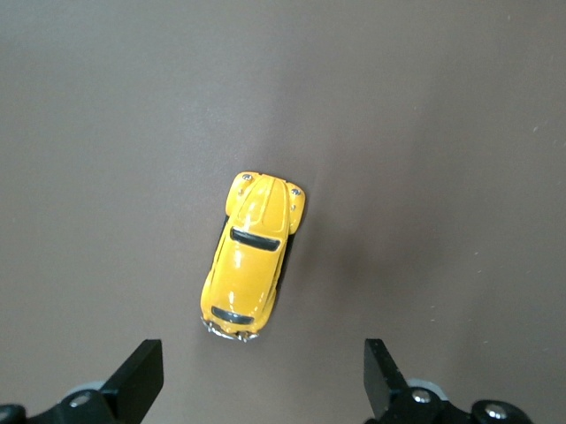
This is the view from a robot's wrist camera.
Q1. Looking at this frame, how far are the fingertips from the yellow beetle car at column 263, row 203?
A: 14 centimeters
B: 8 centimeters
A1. B

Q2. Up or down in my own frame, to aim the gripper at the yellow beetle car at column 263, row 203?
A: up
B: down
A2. A

